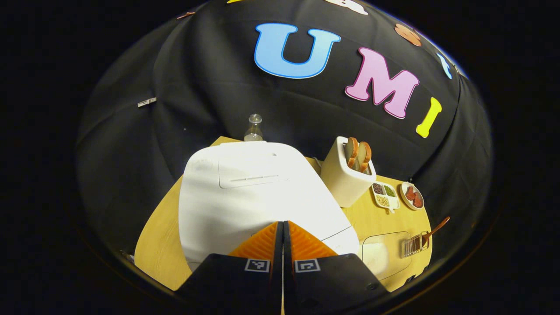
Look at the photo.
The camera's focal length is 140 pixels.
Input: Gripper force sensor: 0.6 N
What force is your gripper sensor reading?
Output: My gripper force sensor reads 0.6 N.
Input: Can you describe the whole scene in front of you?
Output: Through a round, fisheye-like view, you see a light wooden table with a large smooth white object, a white container holding brown and tan items, and small dishes to the right. A dark cloth hangs behind the table, decorated with large colourful letters including a blue U, a pink M and a yellow I. The tips of your gripper, with orange and black parts, are at the bottom.
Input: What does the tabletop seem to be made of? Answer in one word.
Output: Wood
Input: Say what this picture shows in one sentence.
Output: A gripper points toward a table holding a large white object, a white container with brown and tan items in it, and some small dishes, in front of a black cloth with colourful letters.
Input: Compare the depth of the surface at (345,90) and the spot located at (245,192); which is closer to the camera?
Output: spot located at (245,192)
